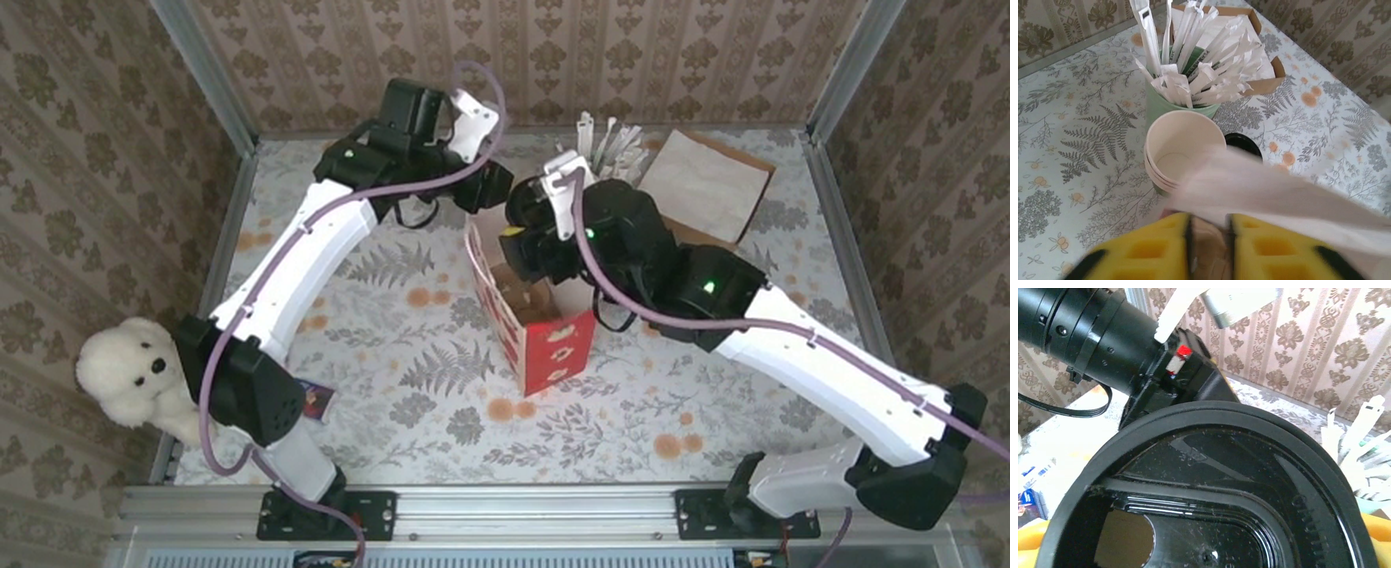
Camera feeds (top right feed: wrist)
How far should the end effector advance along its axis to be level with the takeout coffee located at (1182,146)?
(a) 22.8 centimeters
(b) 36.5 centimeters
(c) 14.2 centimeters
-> a
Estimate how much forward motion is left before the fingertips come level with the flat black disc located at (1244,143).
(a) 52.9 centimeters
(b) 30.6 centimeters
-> b
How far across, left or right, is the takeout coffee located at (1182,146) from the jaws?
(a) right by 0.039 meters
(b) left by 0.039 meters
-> b
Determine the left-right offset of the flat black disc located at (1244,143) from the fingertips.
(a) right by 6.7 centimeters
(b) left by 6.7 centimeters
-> a
